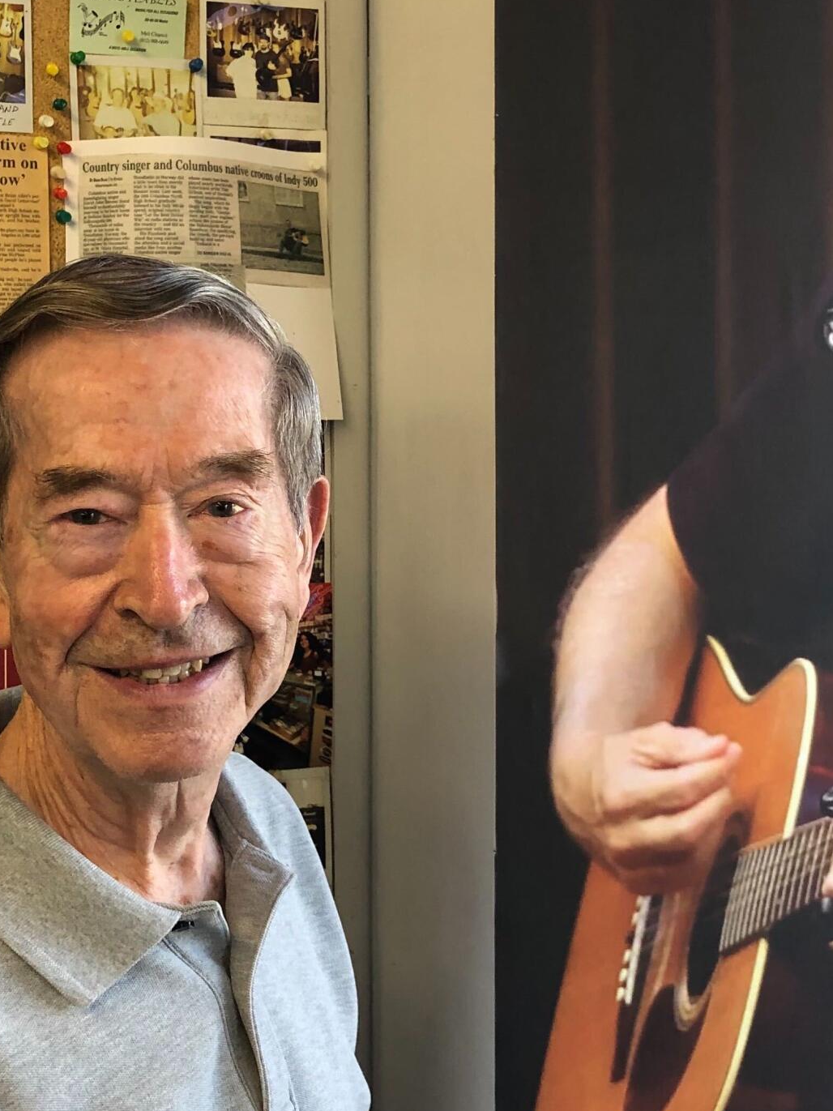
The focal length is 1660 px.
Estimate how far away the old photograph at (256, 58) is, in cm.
146.1
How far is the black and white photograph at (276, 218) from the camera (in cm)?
146.8
